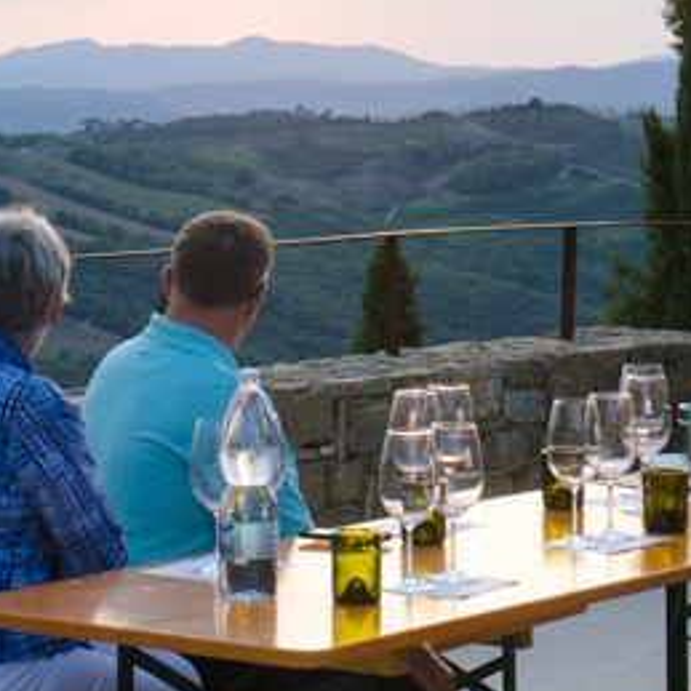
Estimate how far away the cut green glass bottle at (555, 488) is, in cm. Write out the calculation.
Edges: (541, 452), (548, 510)
True span ≈ 10.7 cm
Apparent span = sqrt((548 - 541)^2 + (510 - 452)^2) = 58 px
Focal length ≈ 1640 px
Distance from the camera = focal length * true span / apparent span = 1640 * 10.7 / 58 = 302.6 cm
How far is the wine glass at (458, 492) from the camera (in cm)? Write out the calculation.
Edges: (457, 421), (456, 584)
True span ≈ 24.8 cm
Apparent span = sqrt((457 - 456)^2 + (584 - 421)^2) = 163 px
Distance from the camera = focal length * true span / apparent span = 1640 * 24.8 / 163 = 249.5 cm
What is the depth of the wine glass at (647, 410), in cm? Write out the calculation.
Edges: (625, 365), (648, 464)
True span ≈ 18.3 cm
Apparent span = sqrt((648 - 625)^2 + (464 - 365)^2) = 102 px
Distance from the camera = focal length * true span / apparent span = 1640 * 18.3 / 102 = 294.2 cm
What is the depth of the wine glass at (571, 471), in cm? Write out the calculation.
Edges: (569, 397), (568, 550)
True span ≈ 25.7 cm
Apparent span = sqrt((569 - 568)^2 + (550 - 397)^2) = 153 px
Distance from the camera = focal length * true span / apparent span = 1640 * 25.7 / 153 = 275.5 cm
